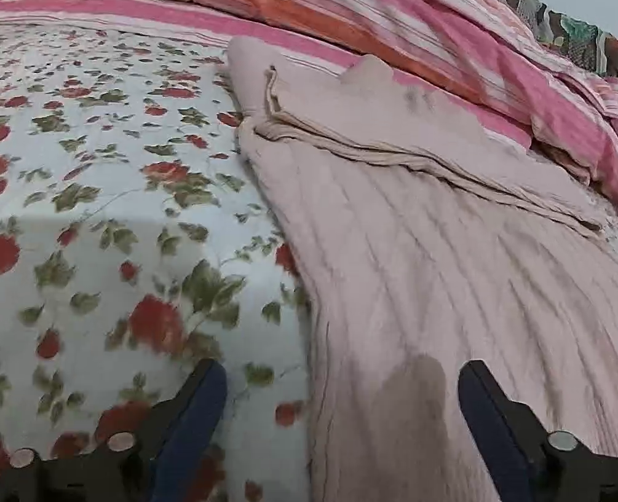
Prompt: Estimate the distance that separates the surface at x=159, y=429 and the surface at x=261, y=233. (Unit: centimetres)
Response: 9.4

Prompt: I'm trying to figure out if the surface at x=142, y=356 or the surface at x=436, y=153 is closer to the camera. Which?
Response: surface at x=142, y=356

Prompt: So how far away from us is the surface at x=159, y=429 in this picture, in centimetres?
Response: 7.5

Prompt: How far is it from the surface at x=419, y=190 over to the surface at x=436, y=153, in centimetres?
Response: 4.6

